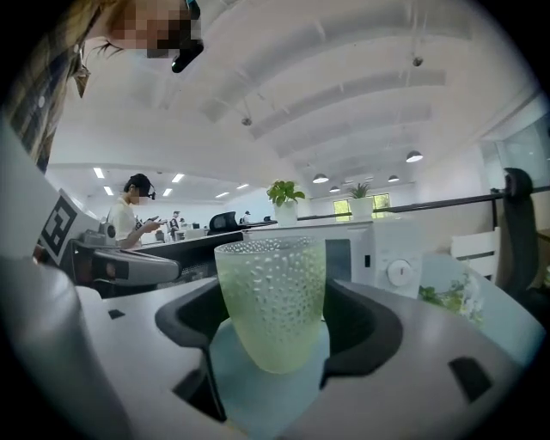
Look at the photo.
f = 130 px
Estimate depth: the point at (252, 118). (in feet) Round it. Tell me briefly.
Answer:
9 feet from the camera.
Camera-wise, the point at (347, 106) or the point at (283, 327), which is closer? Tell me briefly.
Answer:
The point at (283, 327).
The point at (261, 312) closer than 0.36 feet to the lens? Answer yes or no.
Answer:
yes
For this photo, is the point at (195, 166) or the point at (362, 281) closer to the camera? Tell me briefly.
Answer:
That's the point at (362, 281).
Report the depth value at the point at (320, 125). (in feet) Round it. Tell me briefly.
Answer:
10 feet or so.
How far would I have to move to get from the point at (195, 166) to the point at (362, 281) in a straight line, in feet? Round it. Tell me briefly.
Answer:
I get 10 feet.
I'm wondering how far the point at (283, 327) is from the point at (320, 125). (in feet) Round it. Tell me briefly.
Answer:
Approximately 14 feet.
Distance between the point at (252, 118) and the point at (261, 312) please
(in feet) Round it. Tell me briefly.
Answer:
Straight line: 13 feet.
